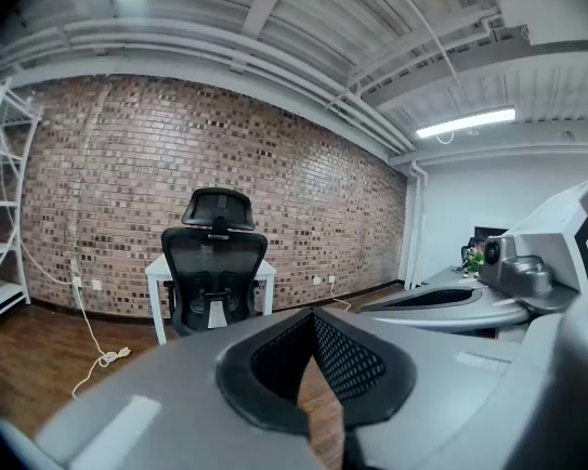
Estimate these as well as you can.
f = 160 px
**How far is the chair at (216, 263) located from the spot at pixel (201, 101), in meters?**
approximately 1.58 meters

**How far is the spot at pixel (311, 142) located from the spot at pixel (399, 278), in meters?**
approximately 3.24 meters

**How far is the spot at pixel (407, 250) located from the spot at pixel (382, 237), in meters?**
approximately 0.89 meters

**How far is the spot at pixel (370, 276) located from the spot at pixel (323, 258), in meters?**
approximately 1.20 meters

